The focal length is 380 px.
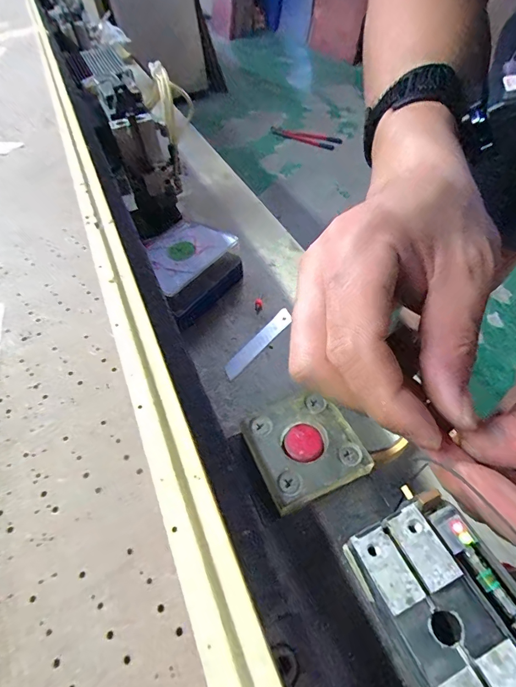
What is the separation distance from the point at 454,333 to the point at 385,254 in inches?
1.64

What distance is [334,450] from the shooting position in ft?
0.491

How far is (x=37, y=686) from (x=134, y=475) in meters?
0.050

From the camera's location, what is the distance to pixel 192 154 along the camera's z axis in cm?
62.0

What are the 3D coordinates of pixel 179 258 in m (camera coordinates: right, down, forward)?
(-0.081, -0.087, 0.390)

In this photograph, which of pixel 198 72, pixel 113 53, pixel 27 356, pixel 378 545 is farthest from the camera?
pixel 198 72

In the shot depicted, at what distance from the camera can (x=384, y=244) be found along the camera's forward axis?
14.3cm

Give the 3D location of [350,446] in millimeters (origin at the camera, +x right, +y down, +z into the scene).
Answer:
(36, 41, 151)

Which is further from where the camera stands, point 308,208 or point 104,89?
point 308,208

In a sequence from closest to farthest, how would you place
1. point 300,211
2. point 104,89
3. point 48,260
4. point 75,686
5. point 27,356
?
1. point 75,686
2. point 27,356
3. point 48,260
4. point 104,89
5. point 300,211

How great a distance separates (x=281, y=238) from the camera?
0.486 meters

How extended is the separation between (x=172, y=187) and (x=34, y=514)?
400 mm

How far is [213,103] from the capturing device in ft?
8.165

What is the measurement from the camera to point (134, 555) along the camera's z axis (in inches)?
4.07

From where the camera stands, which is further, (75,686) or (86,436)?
(86,436)

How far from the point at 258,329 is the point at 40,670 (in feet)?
1.034

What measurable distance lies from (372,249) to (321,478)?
0.289 ft

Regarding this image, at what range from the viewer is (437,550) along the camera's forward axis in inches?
4.47

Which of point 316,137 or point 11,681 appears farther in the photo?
point 316,137

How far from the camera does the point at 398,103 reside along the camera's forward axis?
9.26 inches

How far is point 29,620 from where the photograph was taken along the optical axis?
0.096 m

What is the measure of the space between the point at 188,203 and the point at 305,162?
5.081 feet

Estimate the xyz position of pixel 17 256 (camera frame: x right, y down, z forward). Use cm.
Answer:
(-12.4, -4.5, 19.7)
